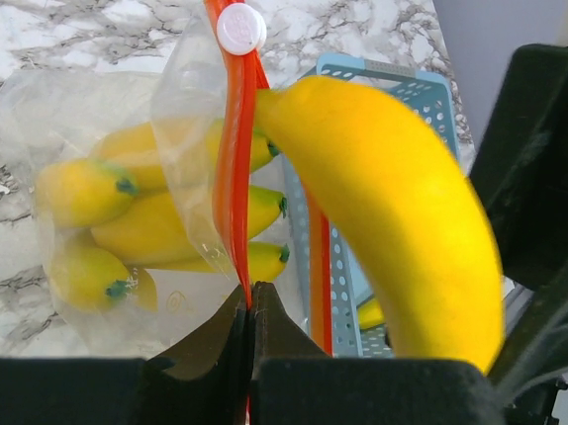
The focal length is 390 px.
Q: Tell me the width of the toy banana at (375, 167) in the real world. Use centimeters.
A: 3 cm
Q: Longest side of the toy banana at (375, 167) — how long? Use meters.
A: 0.10 m
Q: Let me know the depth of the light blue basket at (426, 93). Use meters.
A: 0.47 m
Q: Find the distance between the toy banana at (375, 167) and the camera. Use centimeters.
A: 9 cm
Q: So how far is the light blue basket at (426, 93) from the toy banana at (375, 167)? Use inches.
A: 17 in
